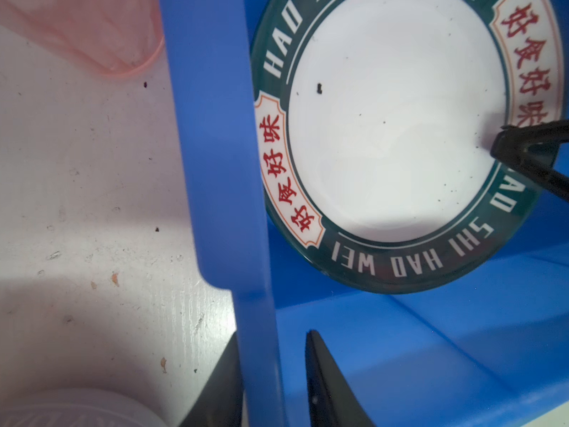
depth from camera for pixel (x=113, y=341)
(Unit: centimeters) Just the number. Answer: 15.0
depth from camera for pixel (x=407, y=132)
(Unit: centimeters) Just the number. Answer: 16.0
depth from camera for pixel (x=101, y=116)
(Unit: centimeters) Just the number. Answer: 13.1
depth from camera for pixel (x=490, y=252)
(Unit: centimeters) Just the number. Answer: 16.1
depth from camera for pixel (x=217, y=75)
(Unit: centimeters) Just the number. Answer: 5.7
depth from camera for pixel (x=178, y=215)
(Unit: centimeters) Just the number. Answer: 14.9
